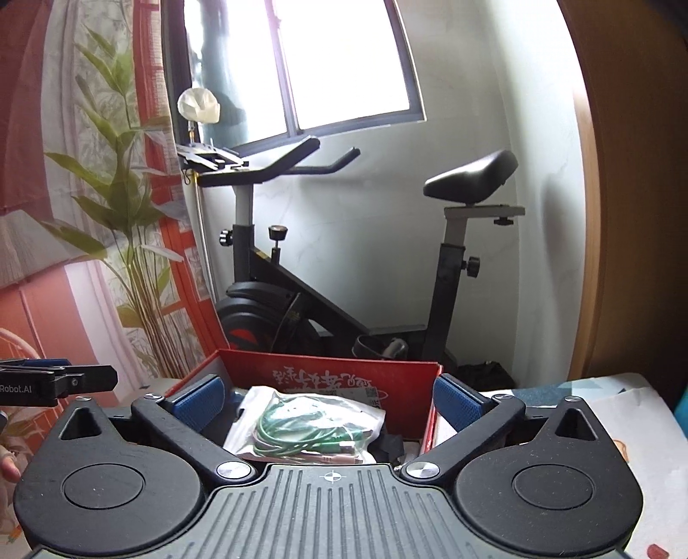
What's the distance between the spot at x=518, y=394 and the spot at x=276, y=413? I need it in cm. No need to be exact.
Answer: The 3D distance between the spot at x=518, y=394 and the spot at x=276, y=413 comes to 36 centimeters.
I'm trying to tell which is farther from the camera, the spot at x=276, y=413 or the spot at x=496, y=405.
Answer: Depth comparison of the spot at x=276, y=413 and the spot at x=496, y=405: the farther is the spot at x=276, y=413.
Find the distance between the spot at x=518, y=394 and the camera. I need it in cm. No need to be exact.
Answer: The camera is separated from the spot at x=518, y=394 by 41 centimeters.
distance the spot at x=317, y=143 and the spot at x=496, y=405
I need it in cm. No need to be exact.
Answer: The Euclidean distance from the spot at x=317, y=143 to the spot at x=496, y=405 measures 59 centimeters.
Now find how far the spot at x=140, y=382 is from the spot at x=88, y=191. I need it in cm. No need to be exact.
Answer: A straight line from the spot at x=88, y=191 to the spot at x=140, y=382 would be 43 centimeters long.
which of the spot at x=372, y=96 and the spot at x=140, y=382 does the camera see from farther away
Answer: Out of the spot at x=372, y=96 and the spot at x=140, y=382, the one further from the camera is the spot at x=372, y=96.
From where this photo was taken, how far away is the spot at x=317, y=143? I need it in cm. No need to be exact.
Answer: The range from the camera to the spot at x=317, y=143 is 57 centimeters.
